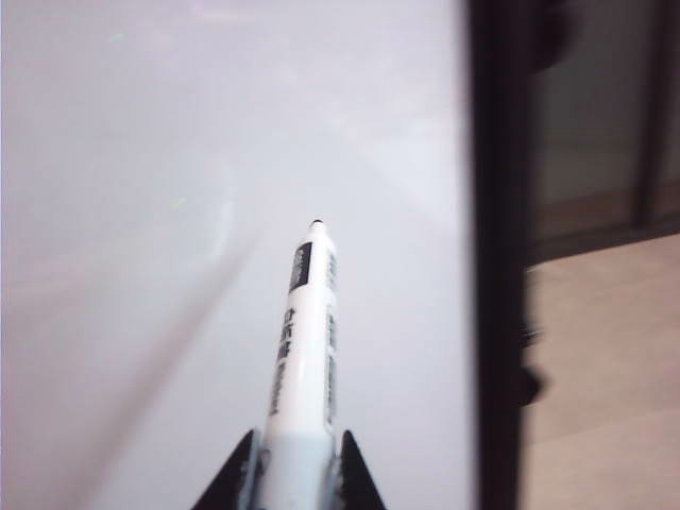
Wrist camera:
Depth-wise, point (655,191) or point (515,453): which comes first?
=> Going with point (515,453).
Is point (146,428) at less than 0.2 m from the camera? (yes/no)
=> no
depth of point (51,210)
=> Depth: 0.244 m.
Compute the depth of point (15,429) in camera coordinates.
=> About 0.292 m.
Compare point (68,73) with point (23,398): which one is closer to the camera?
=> Closer: point (68,73)
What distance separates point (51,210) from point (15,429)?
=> Straight line: 0.147 m.
